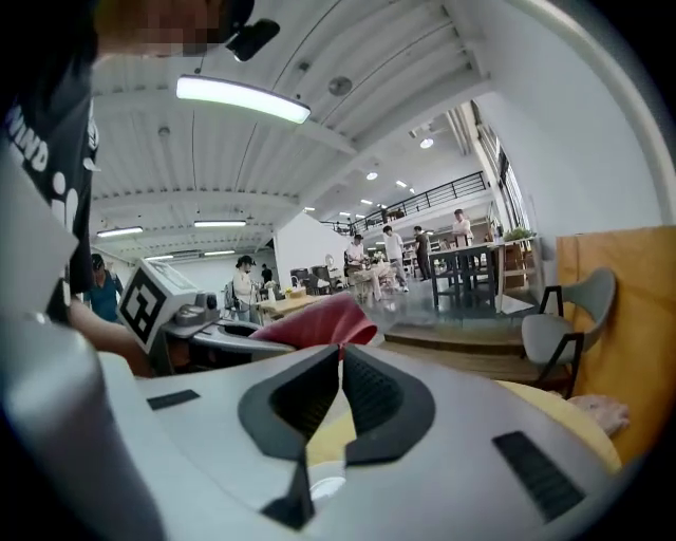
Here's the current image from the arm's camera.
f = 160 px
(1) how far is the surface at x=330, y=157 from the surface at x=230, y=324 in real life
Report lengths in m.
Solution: approximately 2.87 m
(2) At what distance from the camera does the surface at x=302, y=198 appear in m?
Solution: approximately 3.34 m
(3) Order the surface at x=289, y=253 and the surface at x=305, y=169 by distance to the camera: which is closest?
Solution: the surface at x=305, y=169
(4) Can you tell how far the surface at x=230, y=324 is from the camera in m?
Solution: approximately 0.17 m
